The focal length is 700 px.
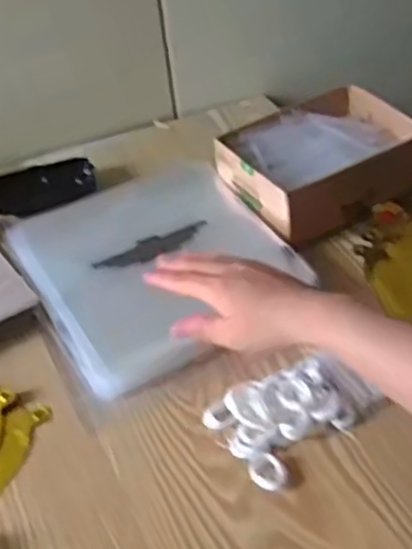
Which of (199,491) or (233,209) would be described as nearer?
(199,491)

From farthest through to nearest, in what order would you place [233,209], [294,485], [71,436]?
[233,209], [71,436], [294,485]

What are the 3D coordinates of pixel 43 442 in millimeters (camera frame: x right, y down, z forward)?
(-123, 130, 554)

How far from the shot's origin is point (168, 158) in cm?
81.6

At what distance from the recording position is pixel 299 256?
0.647 m

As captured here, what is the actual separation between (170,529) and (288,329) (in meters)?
0.164

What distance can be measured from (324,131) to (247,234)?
0.479 ft

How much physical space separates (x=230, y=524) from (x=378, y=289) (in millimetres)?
266

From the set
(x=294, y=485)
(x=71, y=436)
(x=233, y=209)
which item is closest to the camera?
(x=294, y=485)

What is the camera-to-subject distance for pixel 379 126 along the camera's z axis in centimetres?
75.4

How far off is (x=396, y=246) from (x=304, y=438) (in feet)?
0.816

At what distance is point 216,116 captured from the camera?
88.7cm

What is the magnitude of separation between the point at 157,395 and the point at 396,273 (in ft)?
0.851

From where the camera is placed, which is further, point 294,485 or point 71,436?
point 71,436

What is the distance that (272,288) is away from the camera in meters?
0.484

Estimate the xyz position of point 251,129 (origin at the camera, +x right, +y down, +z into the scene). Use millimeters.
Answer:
(50, -148, 732)

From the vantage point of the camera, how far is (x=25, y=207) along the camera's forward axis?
75.7cm

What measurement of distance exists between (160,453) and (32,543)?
107 millimetres

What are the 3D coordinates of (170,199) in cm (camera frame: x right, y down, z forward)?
(-3.4, -7.6, 74.1)

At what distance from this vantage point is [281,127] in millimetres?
737

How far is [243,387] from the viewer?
0.555 meters

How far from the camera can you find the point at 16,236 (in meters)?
0.704

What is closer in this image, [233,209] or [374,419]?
[374,419]
